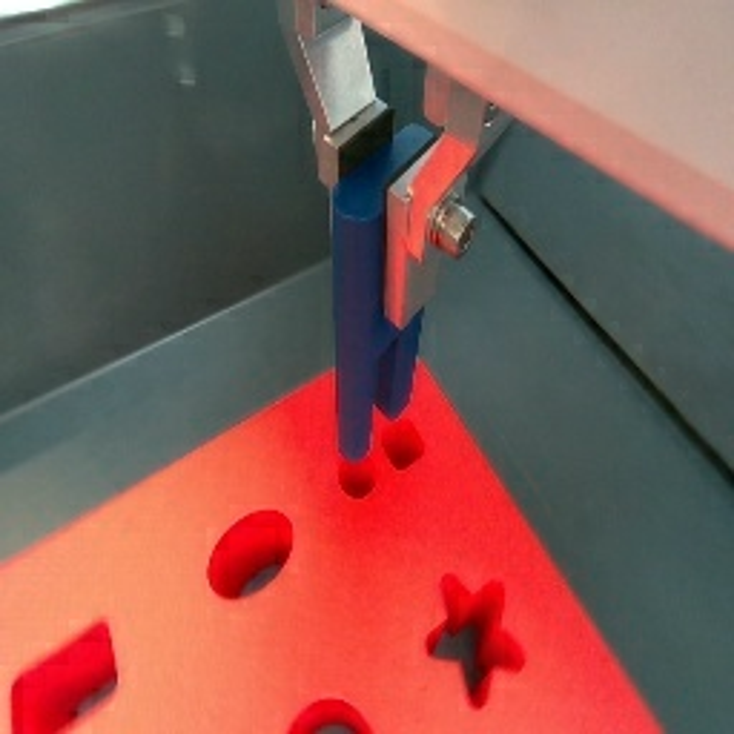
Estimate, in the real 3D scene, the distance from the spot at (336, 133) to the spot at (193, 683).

15.4 centimeters

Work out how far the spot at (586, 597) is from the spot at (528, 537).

6.7 centimeters

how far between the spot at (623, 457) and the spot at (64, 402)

35.0 centimeters

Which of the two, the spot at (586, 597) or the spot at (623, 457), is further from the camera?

the spot at (623, 457)

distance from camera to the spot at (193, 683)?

16.5 centimeters

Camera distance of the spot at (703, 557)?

24.1 centimeters

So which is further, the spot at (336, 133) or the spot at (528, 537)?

the spot at (528, 537)

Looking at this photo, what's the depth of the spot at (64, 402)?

28.4 centimeters

